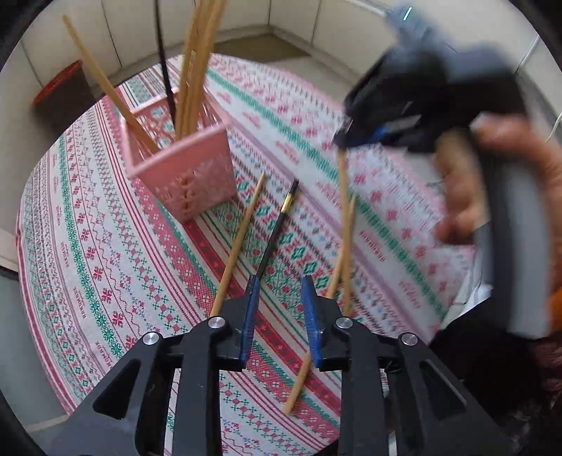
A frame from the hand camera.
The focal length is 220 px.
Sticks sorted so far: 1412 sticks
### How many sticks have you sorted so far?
1412 sticks

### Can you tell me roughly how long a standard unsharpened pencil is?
About 19 centimetres

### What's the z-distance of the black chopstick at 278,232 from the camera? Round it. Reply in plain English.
Estimated at 9 inches.

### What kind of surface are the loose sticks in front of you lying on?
A floral-patterned cloth

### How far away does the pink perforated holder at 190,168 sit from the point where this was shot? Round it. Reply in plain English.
6 inches, roughly.

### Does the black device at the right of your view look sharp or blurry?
It looks blurry

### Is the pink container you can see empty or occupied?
Occupied

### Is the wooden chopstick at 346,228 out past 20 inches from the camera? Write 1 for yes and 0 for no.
0

